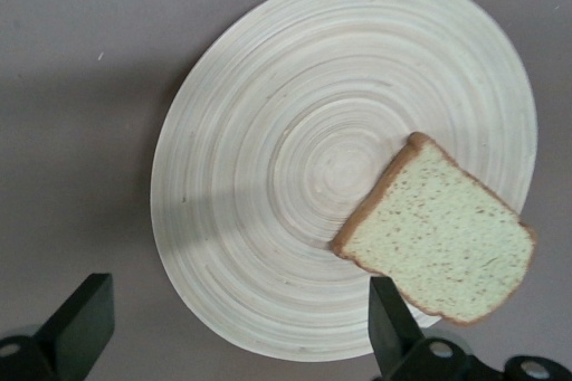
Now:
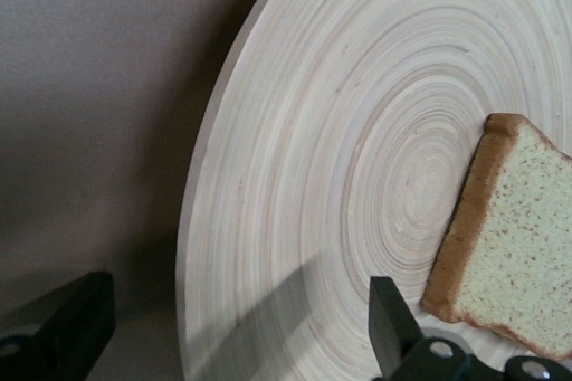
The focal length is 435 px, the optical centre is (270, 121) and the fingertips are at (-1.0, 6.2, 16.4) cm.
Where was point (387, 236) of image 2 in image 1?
[306, 191]
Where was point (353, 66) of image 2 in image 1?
[281, 85]
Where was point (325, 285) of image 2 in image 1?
[251, 205]
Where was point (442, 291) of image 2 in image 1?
[341, 237]
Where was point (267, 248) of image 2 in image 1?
[209, 172]
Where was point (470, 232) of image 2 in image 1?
[369, 206]
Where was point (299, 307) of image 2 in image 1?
[230, 210]
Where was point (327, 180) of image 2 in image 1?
[259, 146]
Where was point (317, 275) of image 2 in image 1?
[246, 198]
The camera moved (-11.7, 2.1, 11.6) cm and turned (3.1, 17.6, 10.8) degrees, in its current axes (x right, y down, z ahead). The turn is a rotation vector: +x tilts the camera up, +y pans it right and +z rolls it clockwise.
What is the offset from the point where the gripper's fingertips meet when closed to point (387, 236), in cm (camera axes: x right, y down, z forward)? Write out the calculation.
In image 1: (306, 191)
Lens distortion: small
Corrected for the turn = (306, 191) rotated by (-3.1, -17.6, -10.8) degrees = (186, 221)
Disparity in x = 186 - 387 = -201 px
Pixels from centre = 186 - 270 = -84 px
Depth = (focal length * move right - pixels from centre * move ahead) / disparity = (435 * (-11.7) - (-84) * 11.6) / (-201) = (-5089.5 - (-974.4)) / (-201) = -4115.1 / (-201) = 20.5 cm
Right of the camera = (x - centre x) * depth / focal length = (387 - 270) * 20.5 / 435 = 5.5 cm
Down from the camera = (y - centre y) * depth / focal length = (236 - 121) * 20.5 / 435 = 5.4 cm
From the fingertips = (right, down, depth) - fingertips = (5.5, 5.4, 20.5) - (-1.0, 6.2, 16.4) = (6.5, -0.8, 4.1) cm
Between the fingers? no
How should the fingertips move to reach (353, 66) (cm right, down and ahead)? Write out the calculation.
In image 1: (281, 85)
Lens distortion: small
Corrected for the turn = (281, 85) rotated by (-3.1, -17.6, -10.8) degrees = (140, 119)
Disparity in x = 140 - 353 = -213 px
Pixels from centre = 140 - 270 = -130 px
Depth = (focal length * move right - pixels from centre * move ahead) / disparity = (435 * (-11.7) - (-130) * 11.6) / (-213) = (-5089.5 - (-1508)) / (-213) = -3581.5 / (-213) = 16.8 cm
Right of the camera = (x - centre x) * depth / focal length = (353 - 270) * 16.8 / 435 = 3.2 cm
Down from the camera = (y - centre y) * depth / focal length = (66 - 121) * 16.8 / 435 = -2.1 cm
From the fingertips = (right, down, depth) - fingertips = (3.2, -2.1, 16.8) - (-1.0, 6.2, 16.4) = (4.2, -8.3, 0.4) cm
Between the fingers? no
